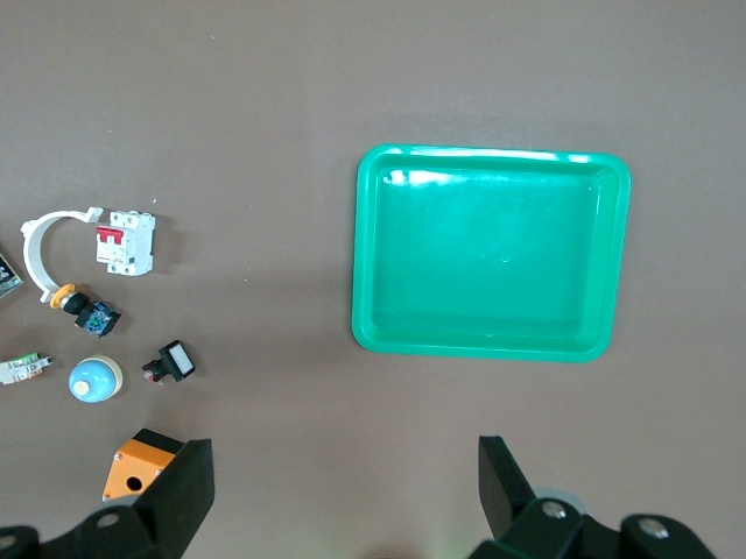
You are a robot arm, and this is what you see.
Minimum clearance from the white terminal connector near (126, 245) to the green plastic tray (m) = 0.263
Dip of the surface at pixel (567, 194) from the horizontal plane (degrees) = 1
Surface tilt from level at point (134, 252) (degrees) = 87
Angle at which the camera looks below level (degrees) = 80
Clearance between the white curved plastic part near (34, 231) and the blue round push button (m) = 0.092
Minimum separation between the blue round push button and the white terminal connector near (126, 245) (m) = 0.136
